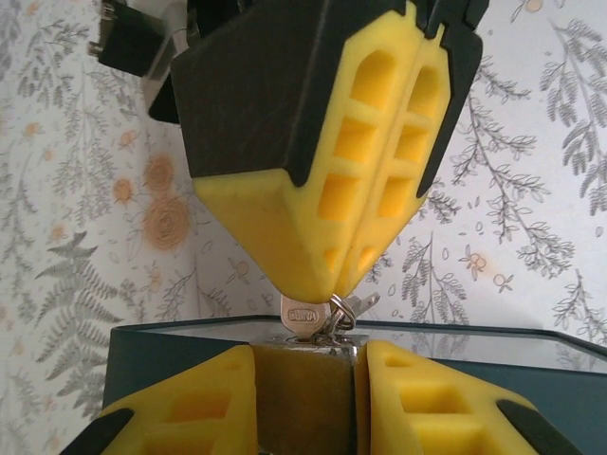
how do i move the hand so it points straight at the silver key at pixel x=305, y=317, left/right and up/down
0.002 m left and 0.014 m up.

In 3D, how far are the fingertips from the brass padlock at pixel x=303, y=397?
0.013 m.

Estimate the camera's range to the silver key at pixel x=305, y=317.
0.089 m.

